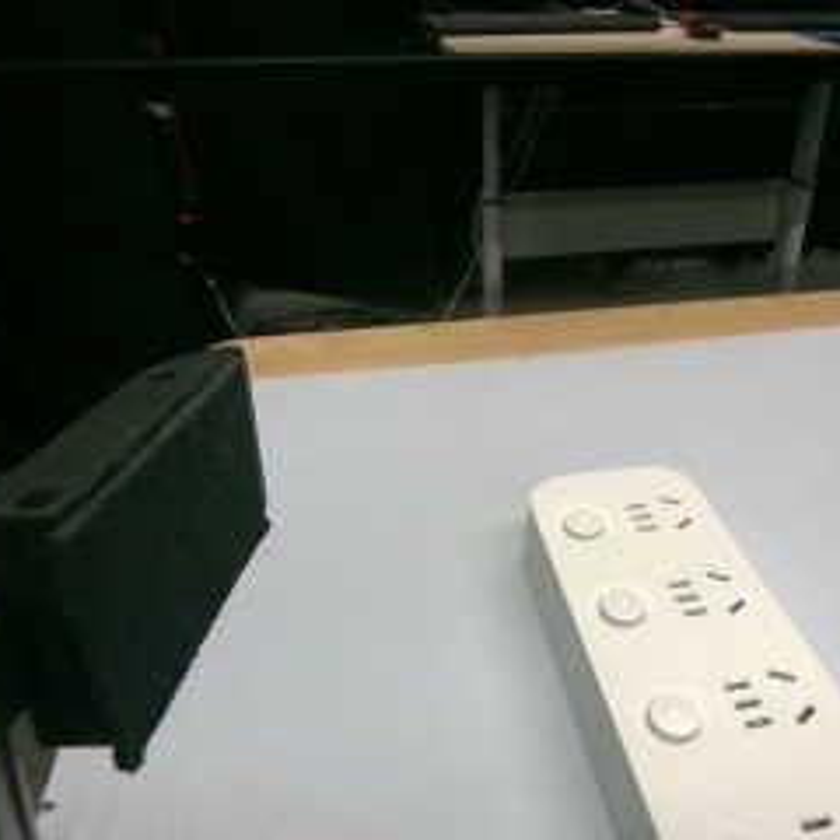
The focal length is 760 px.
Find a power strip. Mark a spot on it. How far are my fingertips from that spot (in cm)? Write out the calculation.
Where the fingertips would meet: at (593, 433), depth ~ 11.2 cm
Power strip: at (708, 666), depth ~ 22.6 cm
Forward = object depth - fingertip depth = 22.6 - 11.2 = 11.4 cm
Right of the fingertips ~ 4.5 cm
Down from the fingertips ~ 7.1 cm
Straight-line distance = sqrt(forward**2 + right**2 + down**2) = sqrt(11.4**2 + 4.5**2 + 7.1**2) = 14.2 cm
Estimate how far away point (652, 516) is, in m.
0.291
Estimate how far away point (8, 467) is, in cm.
126.6
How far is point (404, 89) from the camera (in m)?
1.074
